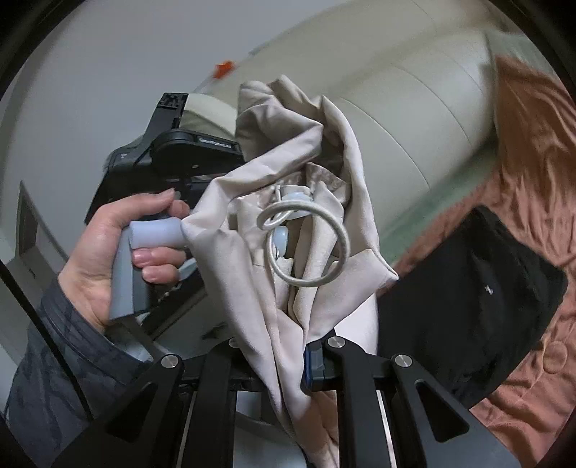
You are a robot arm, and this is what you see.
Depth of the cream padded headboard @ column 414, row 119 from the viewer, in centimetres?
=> About 39.5 centimetres from the camera.
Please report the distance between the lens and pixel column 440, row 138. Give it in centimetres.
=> Its depth is about 39.0 centimetres.
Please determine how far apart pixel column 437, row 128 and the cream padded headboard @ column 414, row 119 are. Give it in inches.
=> Looks like 2.5 inches.
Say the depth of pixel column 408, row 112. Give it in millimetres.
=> I'd estimate 397 millimetres.
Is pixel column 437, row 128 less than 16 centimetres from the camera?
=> No
